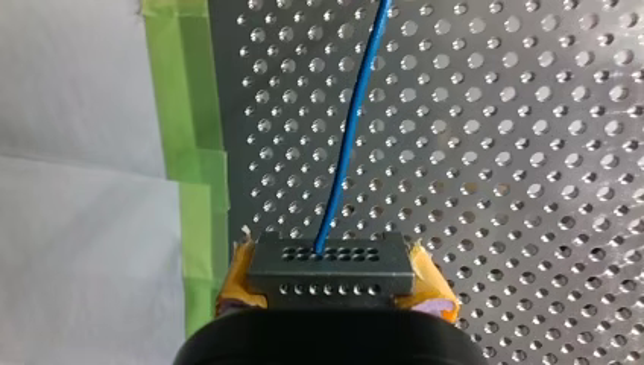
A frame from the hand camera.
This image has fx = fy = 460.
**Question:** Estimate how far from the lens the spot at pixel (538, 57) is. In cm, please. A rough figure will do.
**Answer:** 27 cm.

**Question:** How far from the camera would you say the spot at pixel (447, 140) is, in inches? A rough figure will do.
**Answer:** 12 in.

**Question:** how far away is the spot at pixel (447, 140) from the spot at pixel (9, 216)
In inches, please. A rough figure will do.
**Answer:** 15 in.

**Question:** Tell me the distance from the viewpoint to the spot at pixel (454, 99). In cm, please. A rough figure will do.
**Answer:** 29 cm.

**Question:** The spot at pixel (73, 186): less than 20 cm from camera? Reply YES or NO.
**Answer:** NO.

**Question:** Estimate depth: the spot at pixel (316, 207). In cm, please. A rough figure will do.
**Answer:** 33 cm.

